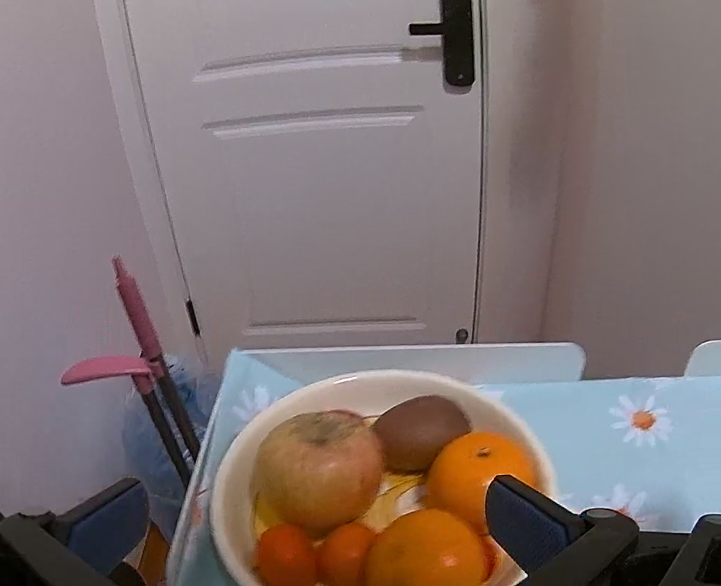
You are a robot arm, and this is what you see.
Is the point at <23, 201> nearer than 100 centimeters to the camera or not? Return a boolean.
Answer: true
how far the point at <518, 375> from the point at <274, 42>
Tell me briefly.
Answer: About 95.9 centimeters.
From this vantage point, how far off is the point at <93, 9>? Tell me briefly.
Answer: 98.2 centimeters.
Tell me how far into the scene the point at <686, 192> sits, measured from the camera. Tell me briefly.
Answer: It's roughly 67.1 centimeters from the lens.
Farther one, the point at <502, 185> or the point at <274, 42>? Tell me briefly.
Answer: The point at <502, 185> is the more distant one.
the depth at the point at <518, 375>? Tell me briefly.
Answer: That's 40.8 centimeters.
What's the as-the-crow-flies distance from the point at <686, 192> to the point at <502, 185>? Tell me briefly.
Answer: Just about 59.7 centimeters.
